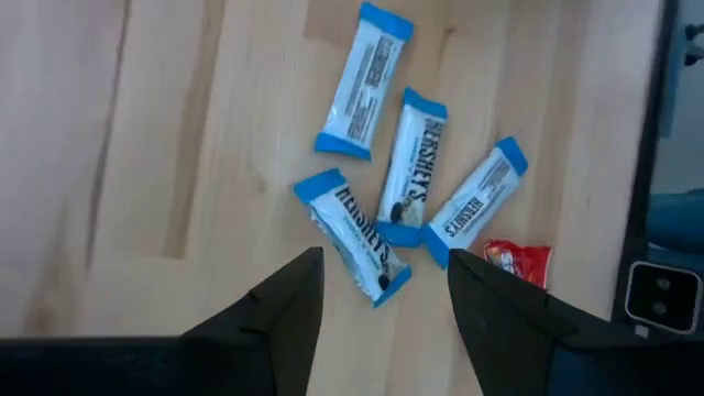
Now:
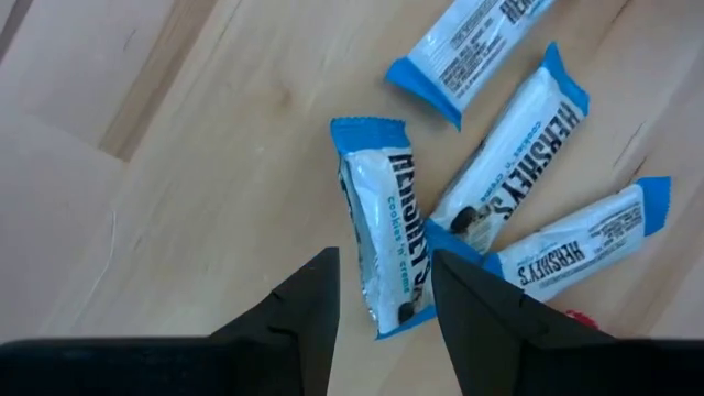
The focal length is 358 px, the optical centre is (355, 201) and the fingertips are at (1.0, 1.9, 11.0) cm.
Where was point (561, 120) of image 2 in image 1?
[430, 130]
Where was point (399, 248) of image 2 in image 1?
[362, 244]
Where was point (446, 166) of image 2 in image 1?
[374, 184]
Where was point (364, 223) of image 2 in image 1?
[336, 238]
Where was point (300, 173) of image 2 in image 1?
[286, 224]
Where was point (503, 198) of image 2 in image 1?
[415, 189]
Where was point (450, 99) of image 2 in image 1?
[359, 145]
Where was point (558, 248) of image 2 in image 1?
[465, 205]
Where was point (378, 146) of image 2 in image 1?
[327, 190]
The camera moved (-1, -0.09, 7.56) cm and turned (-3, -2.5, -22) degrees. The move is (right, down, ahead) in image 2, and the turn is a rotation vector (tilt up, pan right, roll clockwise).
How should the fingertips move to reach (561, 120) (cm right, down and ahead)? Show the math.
Match in image 1: (430, 130)
Lens distortion: small
Without the rotation = (430, 130) rotated by (3, 2.5, 22) degrees = (472, 147)
Parallax in x = 472 − 561 = -89 px
Pixels from centre = 472 − 355 = 117 px
Depth = (focal length × move right − pixels from centre × move ahead) ÷ parallax = (358 × (-1) − 117 × 7.56) ÷ (-89) = (-358 − 884.52) ÷ (-89) = -1242.52 ÷ (-89) = 14.0 cm
Right of the camera = (x − centre x) × depth ÷ focal length = (561 − 355) × 14.0 ÷ 358 = 8.1 cm
Down from the camera = (y − centre y) × depth ÷ focal length = (120 − 201) × 14.0 ÷ 358 = -3.2 cm
Offset = (right, down, depth) − fingertips = (8.1, -3.2, 14.0) − (1.0, 1.9, 11.0) = (7.1, -5.1, 3.0) cm
Between the fingers? no
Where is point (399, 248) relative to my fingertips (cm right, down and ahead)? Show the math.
Match in image 1: (362, 244)
Lens distortion: small
Without the rotation = (362, 244) rotated by (3, 2.5, 22) degrees = (364, 228)
Parallax in x = 364 − 399 = -35 px
Pixels from centre = 364 − 355 = 9 px
Depth = (focal length × move right − pixels from centre × move ahead) ÷ parallax = (358 × (-1) − 9 × 7.56) ÷ (-35) = (-358 − 68.04) ÷ (-35) = -426.04 ÷ (-35) = 12.2 cm
Right of the camera = (x − centre x) × depth ÷ focal length = (399 − 355) × 12.2 ÷ 358 = 1.5 cm
Down from the camera = (y − centre y) × depth ÷ focal length = (248 − 201) × 12.2 ÷ 358 = 1.6 cm
Offset = (right, down, depth) − fingertips = (1.5, 1.6, 12.2) − (1.0, 1.9, 11.0) = (0.5, -0.3, 1.2) cm
Between the fingers? maybe
